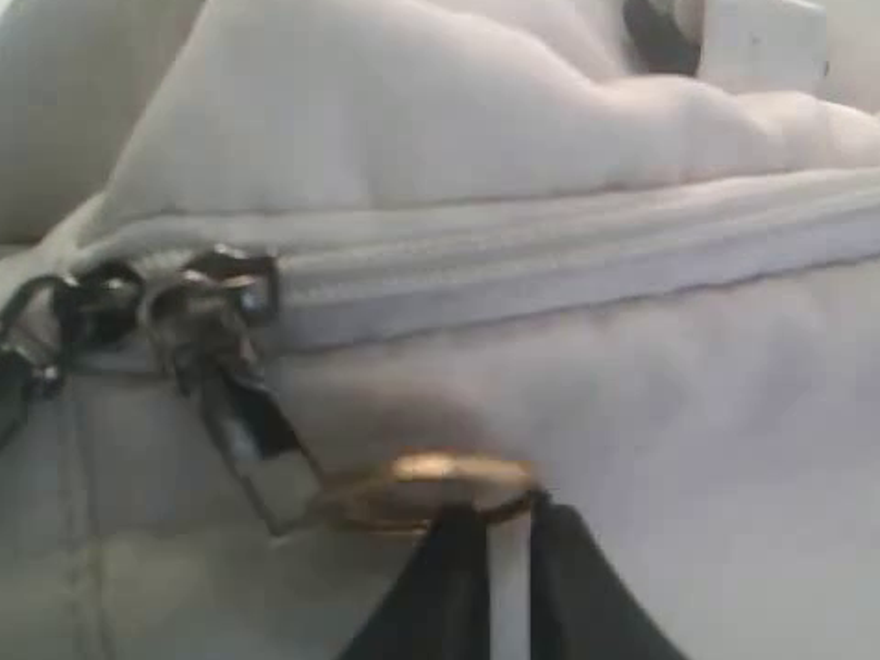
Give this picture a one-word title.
Zipper
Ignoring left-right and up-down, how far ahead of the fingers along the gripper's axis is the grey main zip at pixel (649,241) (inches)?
0.8
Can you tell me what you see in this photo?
I see pale, padded-looking fabric with a light zip running across it, two dark metal sliders on the left, and a gold-coloured ring by the dark tips of my gripper.
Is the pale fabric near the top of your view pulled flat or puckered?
The fabric near the top is puckered and wavy.
